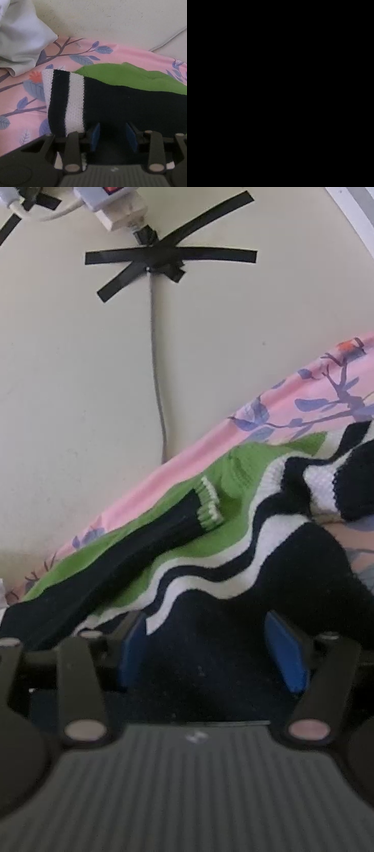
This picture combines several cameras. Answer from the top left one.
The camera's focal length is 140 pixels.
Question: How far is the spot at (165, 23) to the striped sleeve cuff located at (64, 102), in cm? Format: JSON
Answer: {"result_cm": 31.4}

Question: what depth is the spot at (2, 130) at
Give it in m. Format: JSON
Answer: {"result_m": 0.131}

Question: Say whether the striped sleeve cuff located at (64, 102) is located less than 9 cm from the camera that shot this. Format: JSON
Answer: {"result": false}

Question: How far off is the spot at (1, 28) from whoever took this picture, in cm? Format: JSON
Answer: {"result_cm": 15.5}

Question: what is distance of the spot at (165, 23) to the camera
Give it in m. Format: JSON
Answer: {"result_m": 0.296}

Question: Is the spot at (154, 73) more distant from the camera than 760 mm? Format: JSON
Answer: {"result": false}

